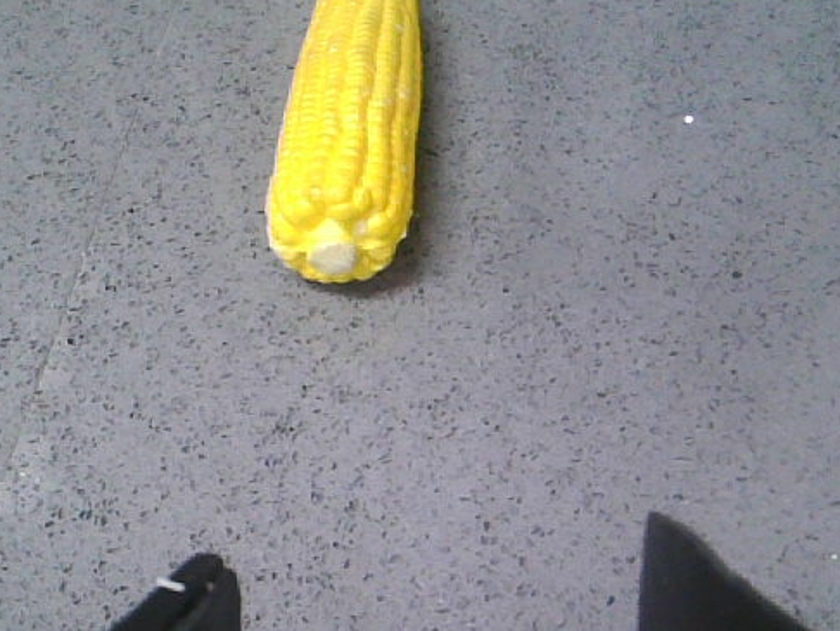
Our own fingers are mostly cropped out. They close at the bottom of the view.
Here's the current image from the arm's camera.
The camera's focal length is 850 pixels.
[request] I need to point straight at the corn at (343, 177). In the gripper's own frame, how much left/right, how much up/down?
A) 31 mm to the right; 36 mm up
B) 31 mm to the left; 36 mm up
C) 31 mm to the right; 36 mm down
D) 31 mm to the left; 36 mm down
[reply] B
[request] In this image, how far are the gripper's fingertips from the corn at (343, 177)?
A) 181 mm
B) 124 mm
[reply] A
